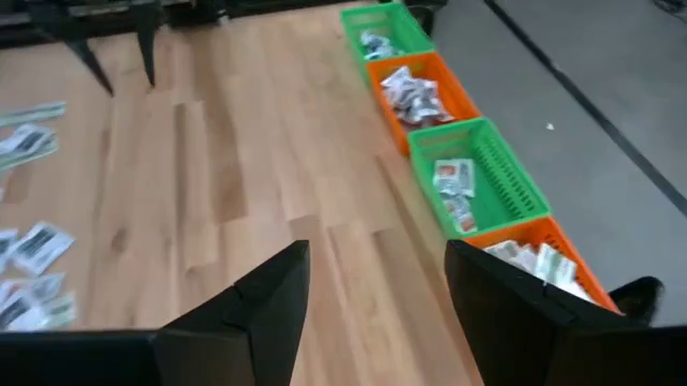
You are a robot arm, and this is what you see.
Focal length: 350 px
how far is the orange basket near [540, 231] off the gripper centerline, left or right?
(1) right: 20 cm (2) left: 20 cm
1

In gripper-forward terms, how far away is the orange basket near [540, 231] from the tips?
(1) 7 cm (2) 24 cm (3) 13 cm (4) 47 cm
2

